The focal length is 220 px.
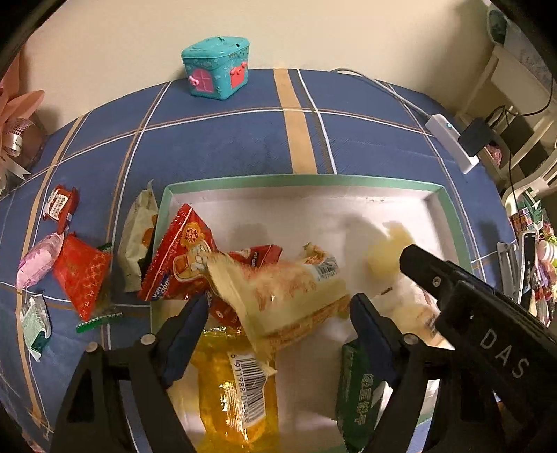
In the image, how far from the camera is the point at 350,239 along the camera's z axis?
18.9 centimetres

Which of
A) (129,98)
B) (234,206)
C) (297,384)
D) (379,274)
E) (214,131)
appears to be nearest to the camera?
(297,384)

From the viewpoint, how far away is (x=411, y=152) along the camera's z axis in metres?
0.254

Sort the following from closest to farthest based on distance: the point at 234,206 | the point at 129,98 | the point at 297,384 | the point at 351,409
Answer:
the point at 351,409
the point at 297,384
the point at 234,206
the point at 129,98

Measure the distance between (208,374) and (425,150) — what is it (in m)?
0.378

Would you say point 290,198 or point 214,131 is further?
point 214,131

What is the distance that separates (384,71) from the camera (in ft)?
1.090

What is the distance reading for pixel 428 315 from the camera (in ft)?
0.384

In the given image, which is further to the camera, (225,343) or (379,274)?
(379,274)

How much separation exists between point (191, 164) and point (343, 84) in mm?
305

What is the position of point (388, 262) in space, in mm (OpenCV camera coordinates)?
(95, 30, 166)

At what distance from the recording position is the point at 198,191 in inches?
7.06

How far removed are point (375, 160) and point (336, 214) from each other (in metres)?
0.102

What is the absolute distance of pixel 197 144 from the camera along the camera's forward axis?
0.742 ft

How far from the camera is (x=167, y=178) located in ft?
0.671

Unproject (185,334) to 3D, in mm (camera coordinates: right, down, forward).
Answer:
(-39, 45, 76)

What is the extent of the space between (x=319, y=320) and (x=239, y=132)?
217 millimetres

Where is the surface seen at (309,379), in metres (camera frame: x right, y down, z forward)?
(0.025, 0.120, 0.137)

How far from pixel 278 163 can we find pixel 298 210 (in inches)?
2.36

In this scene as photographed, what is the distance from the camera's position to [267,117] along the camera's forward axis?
0.820 feet

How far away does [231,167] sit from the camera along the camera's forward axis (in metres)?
0.213

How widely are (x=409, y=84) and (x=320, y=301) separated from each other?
528 mm

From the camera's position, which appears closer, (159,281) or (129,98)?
(159,281)
